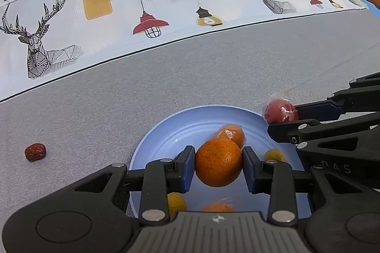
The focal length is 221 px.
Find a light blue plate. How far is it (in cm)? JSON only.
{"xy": [167, 134], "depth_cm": 26.1}
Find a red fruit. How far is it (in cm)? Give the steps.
Pixel: (278, 111)
Edges: (262, 110), (293, 105)
Size in pixels = √((293 − 262)² + (110 − 105)²) = 31 px
Real size ≈ 3.0 cm
Depth = focal length × real size ÷ size in pixels = 221 × 3.0 ÷ 31 = 21.4 cm
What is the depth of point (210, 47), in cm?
43.2
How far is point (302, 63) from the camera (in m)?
0.440
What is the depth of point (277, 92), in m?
0.366
